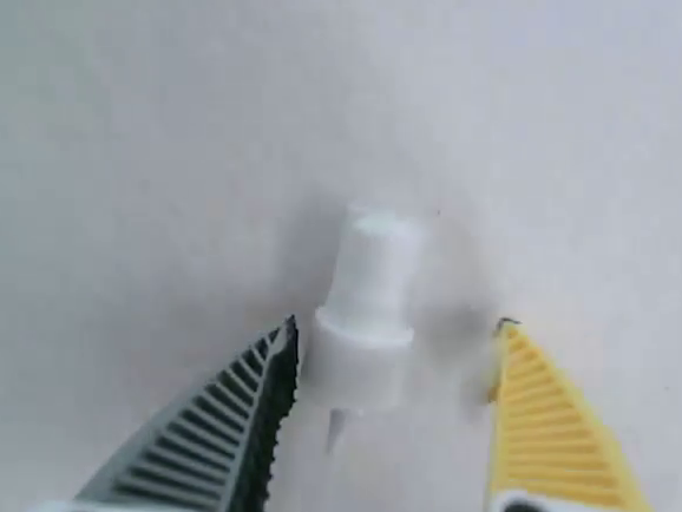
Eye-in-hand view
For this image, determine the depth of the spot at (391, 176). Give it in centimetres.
11.1 cm
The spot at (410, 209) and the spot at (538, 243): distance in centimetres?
2.8 cm
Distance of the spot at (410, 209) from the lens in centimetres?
11.4 cm
